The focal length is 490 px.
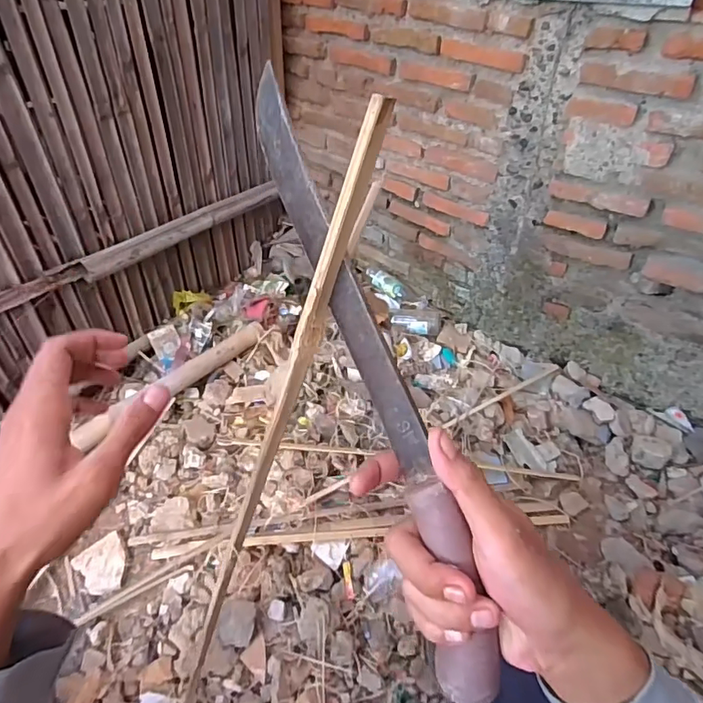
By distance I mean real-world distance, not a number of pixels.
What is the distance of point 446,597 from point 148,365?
134.5cm

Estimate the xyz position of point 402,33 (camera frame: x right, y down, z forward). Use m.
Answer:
(0.135, -0.853, 1.203)

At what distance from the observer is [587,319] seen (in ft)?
4.513

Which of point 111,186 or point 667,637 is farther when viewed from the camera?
point 111,186

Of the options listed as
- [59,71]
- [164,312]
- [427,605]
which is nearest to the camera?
[427,605]

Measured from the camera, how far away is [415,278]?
1.635 metres

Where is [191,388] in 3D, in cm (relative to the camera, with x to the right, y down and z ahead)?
(-45.0, 9.1, 139.4)

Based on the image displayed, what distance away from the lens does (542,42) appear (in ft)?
3.314

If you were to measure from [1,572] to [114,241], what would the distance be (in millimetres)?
1143

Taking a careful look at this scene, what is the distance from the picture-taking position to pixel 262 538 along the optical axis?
1130 millimetres

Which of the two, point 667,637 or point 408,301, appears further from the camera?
point 408,301

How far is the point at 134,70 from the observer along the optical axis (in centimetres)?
108.0

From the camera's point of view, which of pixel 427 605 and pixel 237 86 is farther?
pixel 237 86

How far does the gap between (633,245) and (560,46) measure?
0.515m

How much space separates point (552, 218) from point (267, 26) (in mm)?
982

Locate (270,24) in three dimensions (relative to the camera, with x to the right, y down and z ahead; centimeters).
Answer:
(-24.1, -96.9, 132.5)

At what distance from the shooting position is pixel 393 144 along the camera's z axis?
139.5cm

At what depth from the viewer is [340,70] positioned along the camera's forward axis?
1.403m

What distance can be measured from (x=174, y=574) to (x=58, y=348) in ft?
2.929

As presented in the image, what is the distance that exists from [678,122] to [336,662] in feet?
4.187

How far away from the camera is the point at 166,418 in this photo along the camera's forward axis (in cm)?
135.1

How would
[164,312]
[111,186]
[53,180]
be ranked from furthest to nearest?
[164,312] > [111,186] > [53,180]

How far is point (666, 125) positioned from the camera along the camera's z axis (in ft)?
3.232
